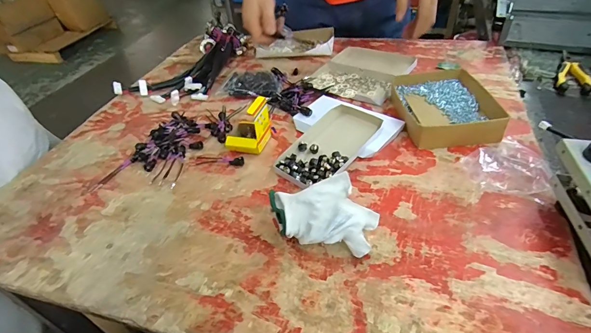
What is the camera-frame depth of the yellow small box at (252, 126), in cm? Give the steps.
Edge pixels: (266, 98), (228, 149)
Real size across the view ≈ 10.4 cm
Size in pixels = √((266 − 228)² + (149 − 98)²) = 64 px
Focal length ≈ 340 px
Distance from the camera = focal length × real size ÷ size in pixels = 340 × 10.4 ÷ 64 = 55.2 cm
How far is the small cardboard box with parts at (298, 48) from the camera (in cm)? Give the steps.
Edge pixels: (254, 46), (334, 42)
Real size across the view ≈ 19.9 cm
Size in pixels = √((334 − 254)² + (46 − 42)²) = 80 px
Distance from the camera = focal length × real size ÷ size in pixels = 340 × 19.9 ÷ 80 = 84.6 cm
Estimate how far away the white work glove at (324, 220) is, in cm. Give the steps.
Edge pixels: (274, 214), (378, 214)
Real size across the view ≈ 12.4 cm
Size in pixels = 378 − 274 = 104 px
Distance from the camera = focal length × real size ÷ size in pixels = 340 × 12.4 ÷ 104 = 40.5 cm
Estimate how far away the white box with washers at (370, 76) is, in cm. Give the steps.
Edge pixels: (310, 81), (416, 58)
Real size across the view ≈ 22.9 cm
Size in pixels = √((416 − 310)² + (81 − 58)²) = 108 px
Distance from the camera = focal length × real size ÷ size in pixels = 340 × 22.9 ÷ 108 = 72.1 cm
